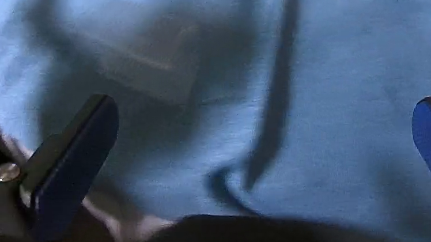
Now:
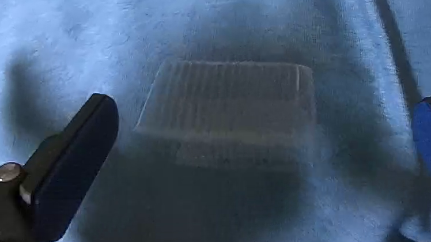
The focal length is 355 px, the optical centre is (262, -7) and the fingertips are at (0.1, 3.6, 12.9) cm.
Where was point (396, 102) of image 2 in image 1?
[260, 82]
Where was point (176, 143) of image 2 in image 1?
[103, 58]
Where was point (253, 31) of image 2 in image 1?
[186, 2]
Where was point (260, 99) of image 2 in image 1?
[168, 47]
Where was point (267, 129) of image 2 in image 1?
[163, 69]
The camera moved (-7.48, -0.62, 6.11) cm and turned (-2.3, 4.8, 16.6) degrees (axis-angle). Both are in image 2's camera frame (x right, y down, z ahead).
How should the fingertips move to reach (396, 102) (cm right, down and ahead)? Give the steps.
Same point in image 1: (260, 82)
Lens distortion: significant, but it mostly cancels in the depth
Without the rotation = (260, 82) rotated by (2.3, -4.8, -16.6) degrees = (254, 68)
Shift in x = 254 - 396 = -142 px
Pixels from centre = 254 - 262 = -8 px
Depth = (focal length × move right - pixels from centre × move ahead) / shift = (355 × (-7.48) - (-8) × 6.11) / (-142) = (-2655.4 - (-48.88)) / (-142) = -2606.52 / (-142) = 18.4 cm
Right of the camera ≈ 7.6 cm
Down from the camera ≈ 6.2 cm
Offset = (right, down, depth) - fingertips = (7.6, 6.2, 18.4) - (0.1, 3.6, 12.9) = (7.5, 2.6, 5.5) cm
Would closing now pinch that exact spot? no
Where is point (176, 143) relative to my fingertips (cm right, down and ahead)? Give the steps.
Same point in image 1: (103, 58)
Lens distortion: too large to triangulate
Estimated depth ≈ 17.7 cm
Right of the camera ≈ -4.7 cm
Down from the camera ≈ 8.2 cm
Offset = (right, down, depth) - fingertips = (-4.7, 8.2, 17.7) - (0.1, 3.6, 12.9) = (-4.8, 4.6, 4.8) cm
Would closing now pinch that exact spot? no
